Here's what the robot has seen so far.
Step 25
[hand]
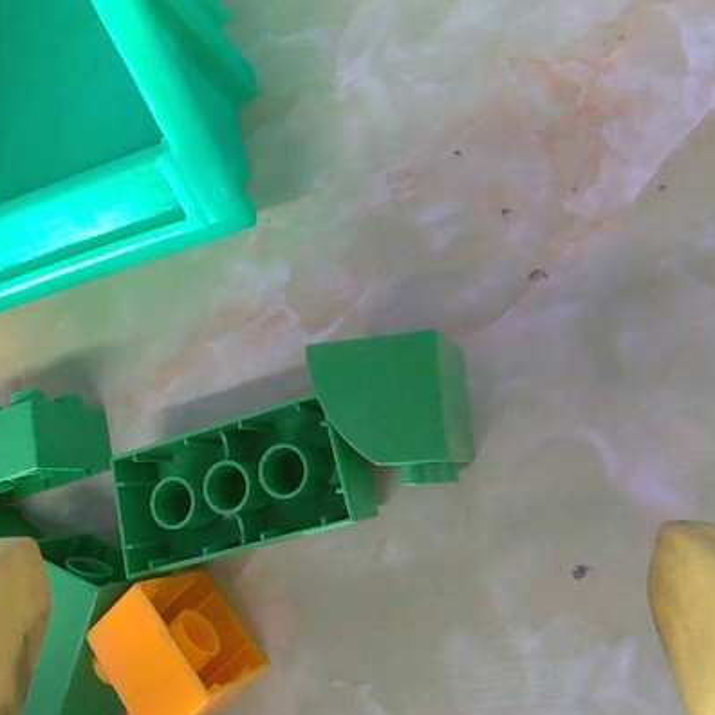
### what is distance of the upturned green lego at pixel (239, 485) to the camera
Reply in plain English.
The upturned green lego at pixel (239, 485) sits about 18.3 cm away.

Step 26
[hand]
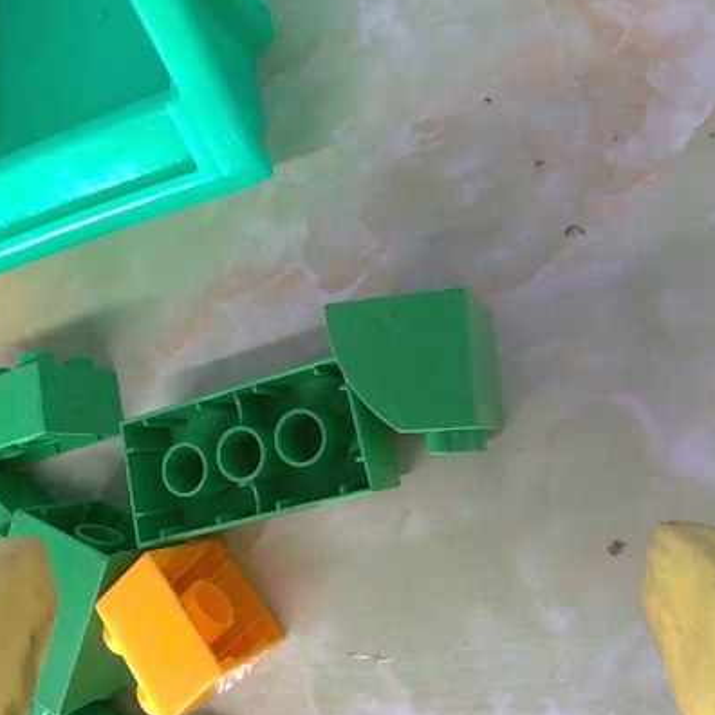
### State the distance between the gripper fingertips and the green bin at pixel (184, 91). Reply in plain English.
Something like 11.1 cm.

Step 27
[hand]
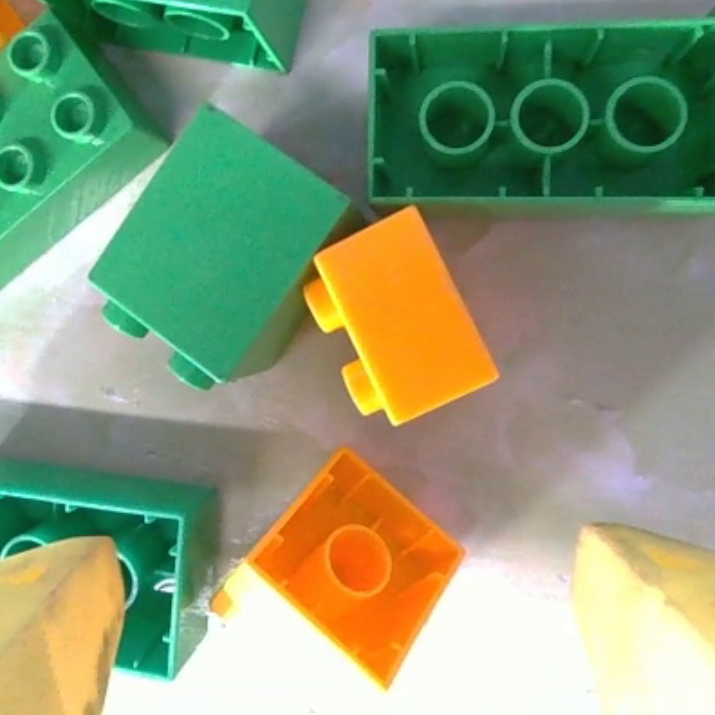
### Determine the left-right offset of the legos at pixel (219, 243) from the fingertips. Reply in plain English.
Probably 2.1 cm left.

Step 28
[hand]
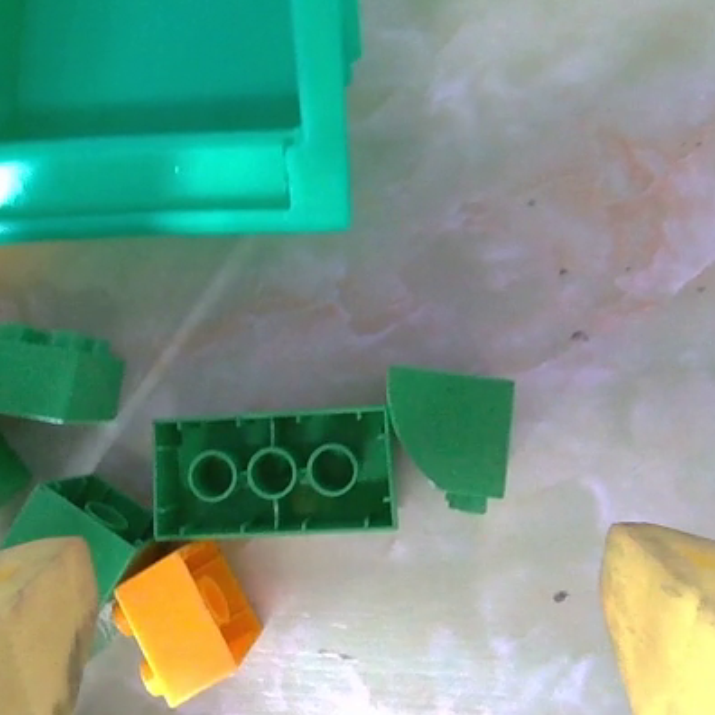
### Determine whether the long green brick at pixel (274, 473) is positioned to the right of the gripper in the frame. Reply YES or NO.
NO

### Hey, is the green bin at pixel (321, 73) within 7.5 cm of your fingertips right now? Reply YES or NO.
NO

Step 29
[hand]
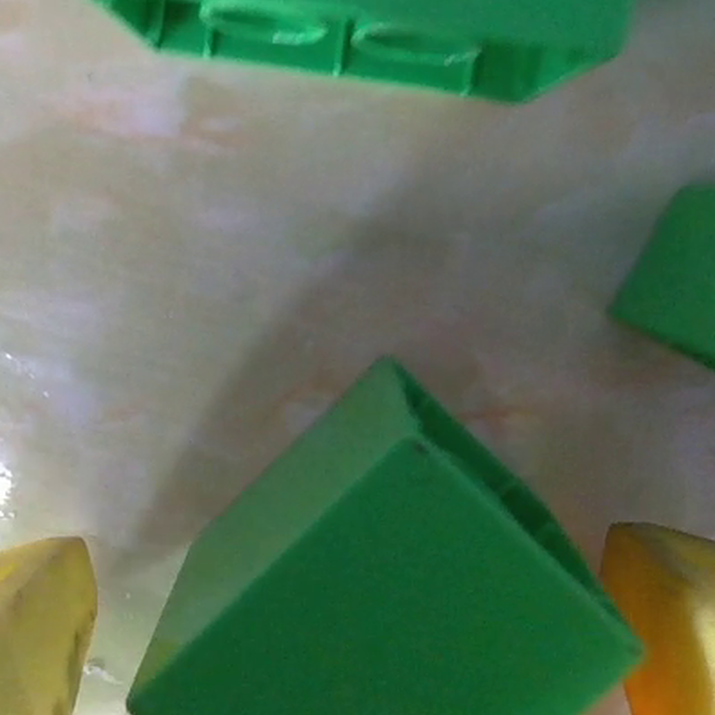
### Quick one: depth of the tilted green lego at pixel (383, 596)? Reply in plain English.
6.2 cm or so.

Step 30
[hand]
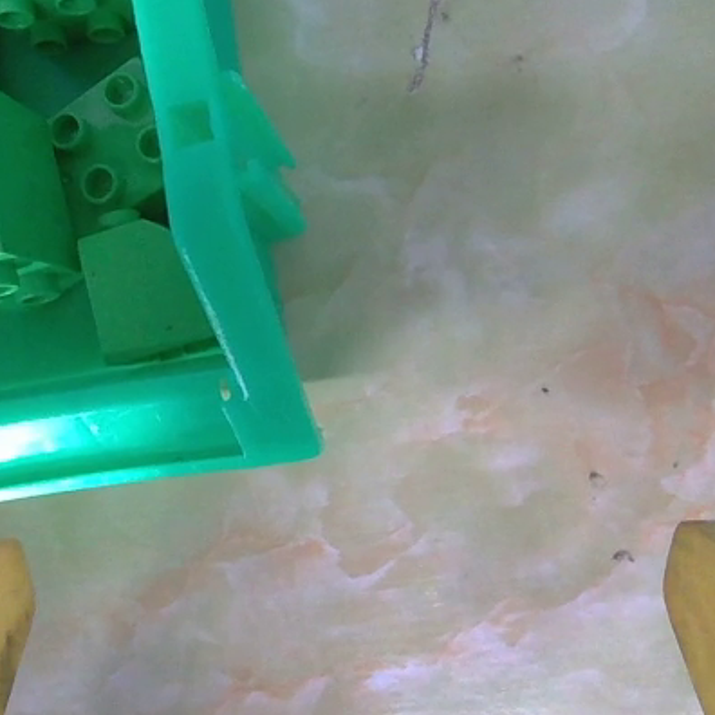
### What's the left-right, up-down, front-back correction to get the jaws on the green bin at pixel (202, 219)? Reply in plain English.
Roughly 2.1 cm left, 3.8 cm up and 2.9 cm forward.

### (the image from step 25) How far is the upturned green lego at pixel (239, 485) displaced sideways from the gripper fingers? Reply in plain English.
2.6 cm left, more or less.

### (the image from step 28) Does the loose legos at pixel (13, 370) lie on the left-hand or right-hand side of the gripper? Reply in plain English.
Left.

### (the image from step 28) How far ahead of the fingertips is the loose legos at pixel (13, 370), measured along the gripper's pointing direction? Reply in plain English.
9.1 cm.

